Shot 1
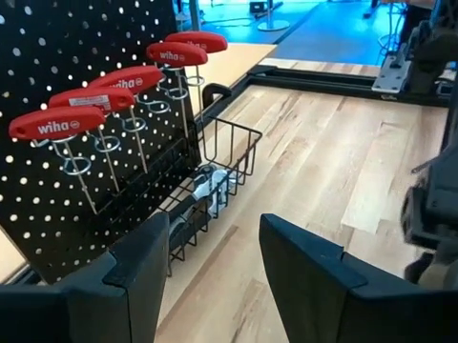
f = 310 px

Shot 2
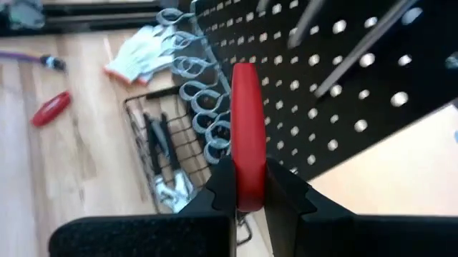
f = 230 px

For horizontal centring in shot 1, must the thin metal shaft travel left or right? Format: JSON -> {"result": "right"}
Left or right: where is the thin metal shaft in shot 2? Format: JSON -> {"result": "right"}
